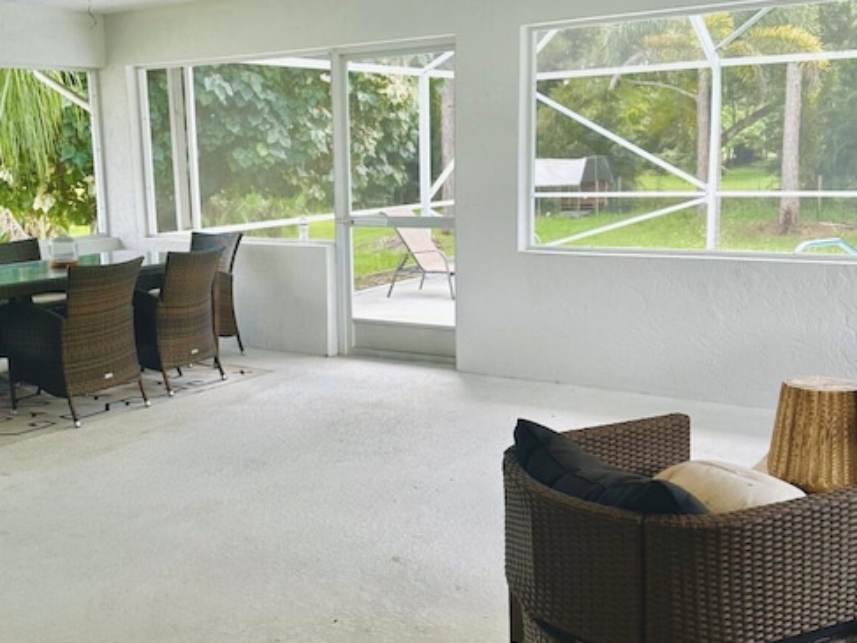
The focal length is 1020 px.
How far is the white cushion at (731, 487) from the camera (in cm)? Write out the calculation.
Edges: (660, 480), (805, 494)
Real size ≈ 32.1 cm
Size in pixels = √((805 - 660)² + (494 - 480)²) = 146 px
Distance from the camera = focal length · real size / size in pixels = 1020 · 32.1 / 146 = 224.3 cm
